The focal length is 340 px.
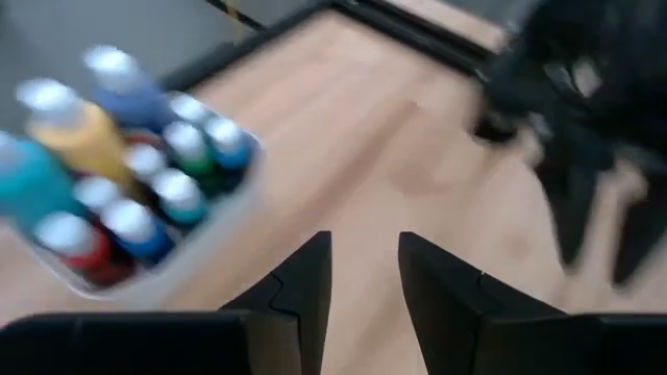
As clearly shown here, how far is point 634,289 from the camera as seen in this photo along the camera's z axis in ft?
1.225

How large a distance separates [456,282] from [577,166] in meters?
0.176

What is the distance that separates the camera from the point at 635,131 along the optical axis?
197mm

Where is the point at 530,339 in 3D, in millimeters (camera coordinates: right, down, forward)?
(26, 20, 45)

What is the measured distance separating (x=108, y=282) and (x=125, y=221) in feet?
0.262

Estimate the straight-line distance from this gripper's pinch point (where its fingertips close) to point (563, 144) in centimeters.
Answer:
16.3

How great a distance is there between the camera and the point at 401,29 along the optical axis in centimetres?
59.8

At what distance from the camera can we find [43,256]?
257 mm

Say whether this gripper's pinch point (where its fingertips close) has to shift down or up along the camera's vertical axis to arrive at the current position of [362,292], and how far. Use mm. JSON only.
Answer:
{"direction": "down", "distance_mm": 85}

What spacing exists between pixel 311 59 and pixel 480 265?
0.401 metres

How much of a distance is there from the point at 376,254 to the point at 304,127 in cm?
20.5

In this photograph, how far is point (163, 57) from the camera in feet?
6.020

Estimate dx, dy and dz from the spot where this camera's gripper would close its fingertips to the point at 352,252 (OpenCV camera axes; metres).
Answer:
(0.008, 0.049, 0.261)

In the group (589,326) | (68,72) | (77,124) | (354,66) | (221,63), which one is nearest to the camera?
(589,326)

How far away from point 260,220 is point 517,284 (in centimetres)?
29.3

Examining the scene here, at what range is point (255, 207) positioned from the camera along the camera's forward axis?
386mm

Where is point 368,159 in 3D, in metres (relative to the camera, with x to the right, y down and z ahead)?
(0.042, -0.041, 0.445)

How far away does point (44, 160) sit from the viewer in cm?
24.1

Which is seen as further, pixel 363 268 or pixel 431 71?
pixel 431 71

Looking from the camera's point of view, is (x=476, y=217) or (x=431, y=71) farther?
(x=431, y=71)

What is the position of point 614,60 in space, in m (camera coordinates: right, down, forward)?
(0.176, -0.082, 0.211)

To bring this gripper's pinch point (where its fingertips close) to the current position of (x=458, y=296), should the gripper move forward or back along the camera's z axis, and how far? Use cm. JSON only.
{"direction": "back", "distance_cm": 4.4}

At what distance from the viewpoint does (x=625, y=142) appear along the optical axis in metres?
0.201

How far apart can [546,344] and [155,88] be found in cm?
32.9

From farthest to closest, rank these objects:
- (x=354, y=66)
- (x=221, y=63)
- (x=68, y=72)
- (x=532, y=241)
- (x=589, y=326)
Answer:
(x=68, y=72) > (x=354, y=66) > (x=221, y=63) > (x=532, y=241) > (x=589, y=326)

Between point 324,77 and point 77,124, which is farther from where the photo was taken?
point 324,77

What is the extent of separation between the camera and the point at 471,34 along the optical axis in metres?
0.622
